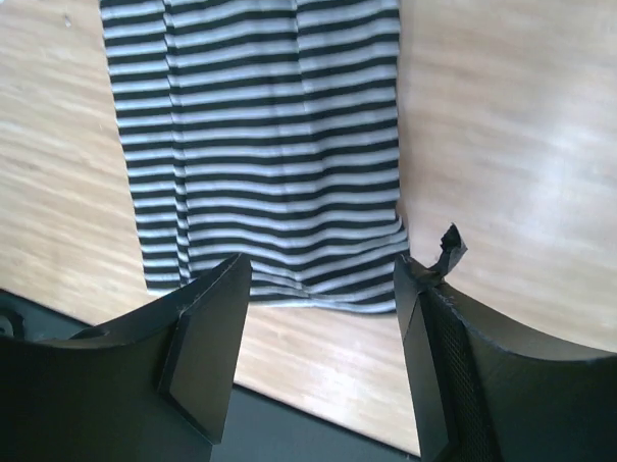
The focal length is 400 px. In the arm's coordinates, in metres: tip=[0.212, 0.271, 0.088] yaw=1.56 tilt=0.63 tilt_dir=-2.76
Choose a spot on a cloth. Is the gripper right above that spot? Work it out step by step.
Cloth: pixel (255, 80)
Going straight down, the gripper lands at: (360, 211)
Gap right in the picture ≈ -0.058 m
Gap up in the picture ≈ 0.068 m
Picture right, in the arm's axes = (cos(yaw), sin(yaw)) = (cos(1.56), sin(1.56)) = (0.011, 1.000)
Picture up, in the arm's axes = (-sin(yaw), cos(yaw)) = (-1.000, 0.011)
Move = gap right × picture right + gap up × picture up = -0.058 × (0.011, 1.000) + 0.068 × (-1.000, 0.011) = (-0.069, -0.057) m
Target = tip + move = (0.212, 0.271) + (-0.069, -0.057) = (0.143, 0.214) m
Distance to move = √((-0.069)² + (-0.057)²) = 0.089 m
Lined up (within 0.02 m)? 0.089 ≥ 0.02, so no
